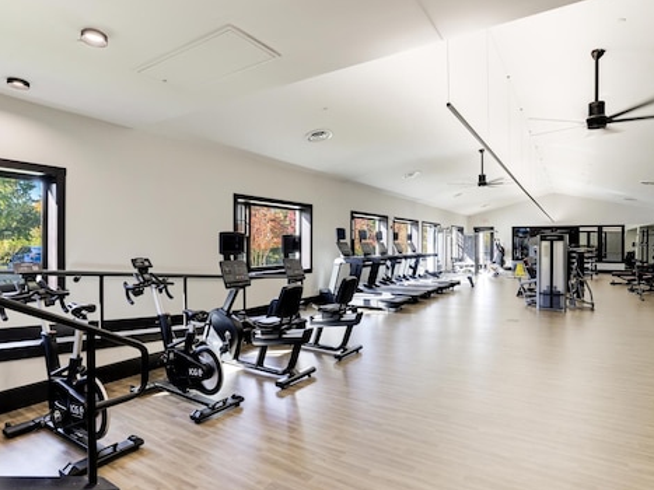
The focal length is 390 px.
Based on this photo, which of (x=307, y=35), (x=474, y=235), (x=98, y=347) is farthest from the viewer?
(x=474, y=235)

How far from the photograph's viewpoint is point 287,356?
5.10 meters

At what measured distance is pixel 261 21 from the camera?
2.56 meters

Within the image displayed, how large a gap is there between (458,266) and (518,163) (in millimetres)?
8831

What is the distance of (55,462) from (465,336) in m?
5.28

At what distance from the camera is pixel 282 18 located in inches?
99.7

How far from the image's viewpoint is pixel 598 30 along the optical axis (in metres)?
4.12

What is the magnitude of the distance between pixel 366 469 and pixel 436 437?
0.70m

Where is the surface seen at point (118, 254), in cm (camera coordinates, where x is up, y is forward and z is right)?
(-11, 480, -255)

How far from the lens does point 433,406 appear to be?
3463mm

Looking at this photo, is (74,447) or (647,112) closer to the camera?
(74,447)

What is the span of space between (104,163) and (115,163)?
0.14 m

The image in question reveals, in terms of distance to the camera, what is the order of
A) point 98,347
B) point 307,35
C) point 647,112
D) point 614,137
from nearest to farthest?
1. point 307,35
2. point 98,347
3. point 647,112
4. point 614,137

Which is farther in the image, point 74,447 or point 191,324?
point 191,324

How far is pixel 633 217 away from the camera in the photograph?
57.8 ft

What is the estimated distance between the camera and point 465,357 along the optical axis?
16.2 ft

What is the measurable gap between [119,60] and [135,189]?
2.24m

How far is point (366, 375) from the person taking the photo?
4.32 meters

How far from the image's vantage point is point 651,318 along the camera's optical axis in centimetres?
735

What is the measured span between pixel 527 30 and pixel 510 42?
36 cm

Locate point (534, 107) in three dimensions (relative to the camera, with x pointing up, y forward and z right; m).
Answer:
(2.49, 6.95, 3.75)

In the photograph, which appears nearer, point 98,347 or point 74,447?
point 74,447

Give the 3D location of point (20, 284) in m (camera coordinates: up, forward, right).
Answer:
(-0.33, 3.19, -2.49)
